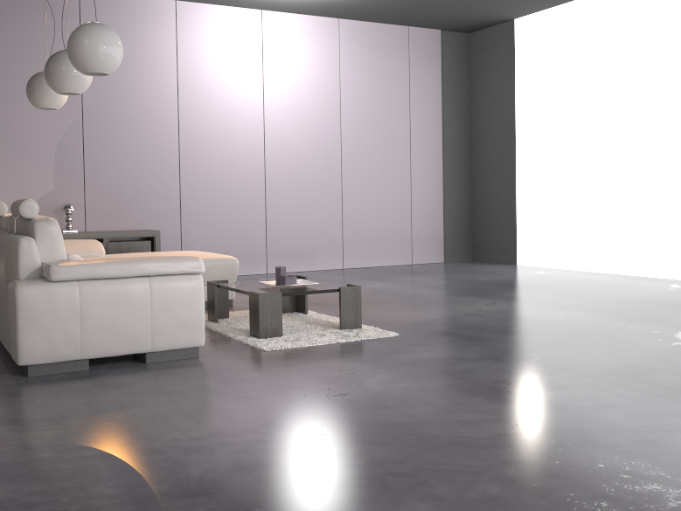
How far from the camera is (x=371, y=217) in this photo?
31.2ft

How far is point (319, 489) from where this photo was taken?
7.27 ft

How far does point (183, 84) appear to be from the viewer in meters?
8.25

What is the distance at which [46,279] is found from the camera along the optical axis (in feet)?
12.5

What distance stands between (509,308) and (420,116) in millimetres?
4554

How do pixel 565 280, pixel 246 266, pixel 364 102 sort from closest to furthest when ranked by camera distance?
pixel 565 280 < pixel 246 266 < pixel 364 102

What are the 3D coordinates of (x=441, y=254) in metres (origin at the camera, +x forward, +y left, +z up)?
(10.04, -1.30, 0.01)

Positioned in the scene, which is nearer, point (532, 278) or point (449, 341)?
point (449, 341)

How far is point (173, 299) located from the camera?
13.1ft

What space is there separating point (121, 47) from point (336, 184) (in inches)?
199

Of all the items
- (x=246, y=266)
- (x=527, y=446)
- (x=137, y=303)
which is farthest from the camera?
(x=246, y=266)

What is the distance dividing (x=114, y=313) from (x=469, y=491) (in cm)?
225

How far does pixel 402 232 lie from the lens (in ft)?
31.9

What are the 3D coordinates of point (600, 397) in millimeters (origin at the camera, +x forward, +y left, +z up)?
(3189, -1056, -575)

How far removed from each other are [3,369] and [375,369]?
1.86 metres

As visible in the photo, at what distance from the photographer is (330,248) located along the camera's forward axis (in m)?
9.24

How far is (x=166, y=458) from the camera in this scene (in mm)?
2503

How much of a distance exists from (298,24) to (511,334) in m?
5.46

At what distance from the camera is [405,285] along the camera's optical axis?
748cm

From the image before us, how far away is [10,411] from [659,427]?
2456 millimetres

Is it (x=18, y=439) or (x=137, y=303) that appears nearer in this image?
(x=18, y=439)

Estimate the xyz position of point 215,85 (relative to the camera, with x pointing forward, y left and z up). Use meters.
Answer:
(8.44, 1.38, 1.88)

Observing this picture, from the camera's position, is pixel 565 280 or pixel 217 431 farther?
pixel 565 280
